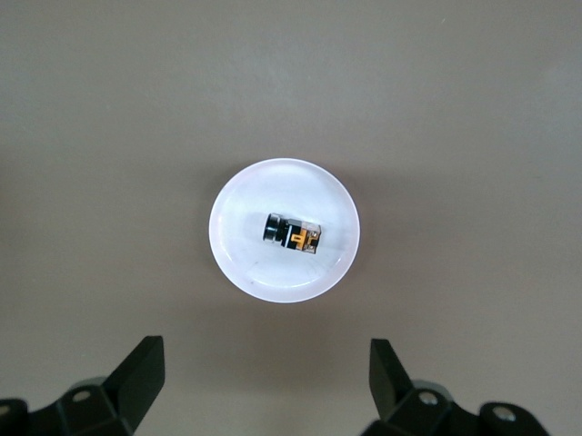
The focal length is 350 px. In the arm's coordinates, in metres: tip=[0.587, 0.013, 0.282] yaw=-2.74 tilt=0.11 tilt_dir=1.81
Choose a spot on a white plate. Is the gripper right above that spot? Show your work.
White plate: pixel (292, 188)
Where the gripper would land: (285, 218)
Offset right in the image: about 0.008 m
Offset up in the image: about 0.035 m
Image right, in the arm's axes = (cos(yaw), sin(yaw)) = (cos(-2.74), sin(-2.74)) = (-0.920, -0.391)
Image up, in the arm's axes = (-sin(yaw), cos(yaw)) = (0.391, -0.920)
Move = offset right * image right + offset up * image up = 0.008 * (-0.920, -0.391) + 0.035 * (0.391, -0.920) = (0.006, -0.035) m
Target = tip + move = (0.587, 0.013) + (0.006, -0.035) = (0.593, -0.022) m
Length of the move = sqrt(0.006^2 + (-0.035)^2) = 0.036 m
Lined up (within 0.02 m)? 0.036 >= 0.02, so no
